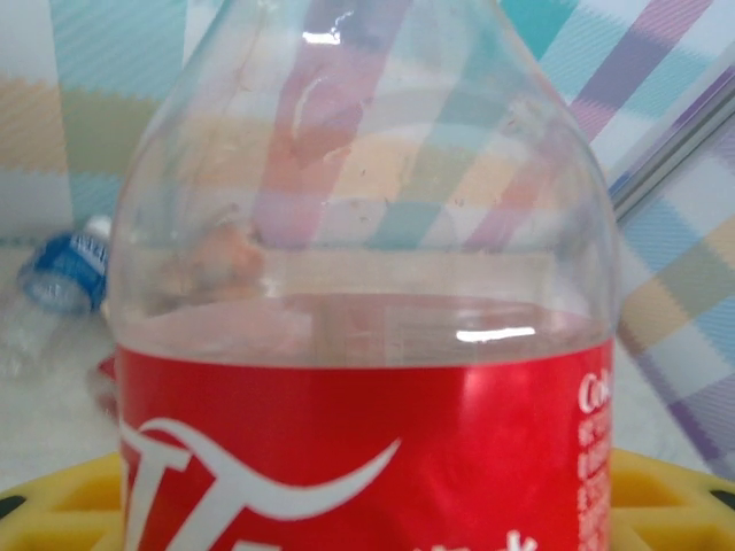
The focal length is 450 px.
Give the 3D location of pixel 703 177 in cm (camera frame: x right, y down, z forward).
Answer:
(50.6, -14.7, 65.9)

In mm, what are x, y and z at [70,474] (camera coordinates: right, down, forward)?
(-44, 30, 68)

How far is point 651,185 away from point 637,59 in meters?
0.25

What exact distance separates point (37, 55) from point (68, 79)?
0.02 m

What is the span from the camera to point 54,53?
33.1 centimetres

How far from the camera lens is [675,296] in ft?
2.28

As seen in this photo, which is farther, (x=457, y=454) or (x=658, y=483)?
(x=658, y=483)

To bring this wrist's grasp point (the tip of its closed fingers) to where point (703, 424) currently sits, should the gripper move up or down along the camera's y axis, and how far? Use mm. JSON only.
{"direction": "down", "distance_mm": 184}

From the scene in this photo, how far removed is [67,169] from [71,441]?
0.24 metres

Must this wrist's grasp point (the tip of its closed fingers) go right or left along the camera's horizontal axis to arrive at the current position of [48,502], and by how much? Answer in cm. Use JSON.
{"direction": "left", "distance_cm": 4.4}

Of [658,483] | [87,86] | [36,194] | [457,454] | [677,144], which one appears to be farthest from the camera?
[677,144]

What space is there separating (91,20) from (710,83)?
72.0 centimetres

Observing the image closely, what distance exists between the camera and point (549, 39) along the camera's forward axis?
461mm

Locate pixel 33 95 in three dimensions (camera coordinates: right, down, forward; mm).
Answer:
(-256, -142, 349)

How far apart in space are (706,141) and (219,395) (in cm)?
82.3

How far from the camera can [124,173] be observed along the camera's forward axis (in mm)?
427

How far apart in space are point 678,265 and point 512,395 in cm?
81.2

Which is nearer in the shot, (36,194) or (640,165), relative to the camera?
(36,194)

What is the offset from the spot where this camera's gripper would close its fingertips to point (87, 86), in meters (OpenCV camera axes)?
(-0.219, -0.187, 0.264)

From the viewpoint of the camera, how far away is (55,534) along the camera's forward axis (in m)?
0.06

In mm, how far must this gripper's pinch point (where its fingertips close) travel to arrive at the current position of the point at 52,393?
372

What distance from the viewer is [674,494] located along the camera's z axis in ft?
0.21

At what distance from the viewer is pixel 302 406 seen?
0.108 ft

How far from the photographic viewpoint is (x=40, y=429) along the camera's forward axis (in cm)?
34.3

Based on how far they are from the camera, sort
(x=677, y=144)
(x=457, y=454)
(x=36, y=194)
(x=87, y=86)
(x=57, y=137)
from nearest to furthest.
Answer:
(x=457, y=454), (x=87, y=86), (x=57, y=137), (x=36, y=194), (x=677, y=144)

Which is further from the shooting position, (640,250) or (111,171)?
(640,250)

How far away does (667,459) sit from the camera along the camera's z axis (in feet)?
1.88
